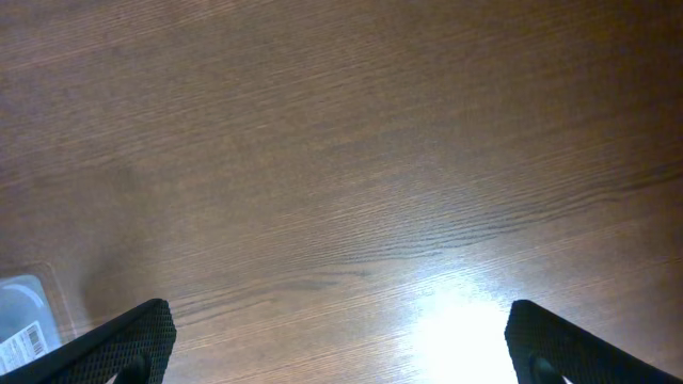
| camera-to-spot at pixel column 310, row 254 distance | 349 mm |
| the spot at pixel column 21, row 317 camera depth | 308 mm |
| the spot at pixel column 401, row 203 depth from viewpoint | 348 mm |
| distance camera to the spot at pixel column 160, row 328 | 89 mm |
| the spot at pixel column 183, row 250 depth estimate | 341 mm |
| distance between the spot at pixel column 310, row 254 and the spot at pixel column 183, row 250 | 125 mm |
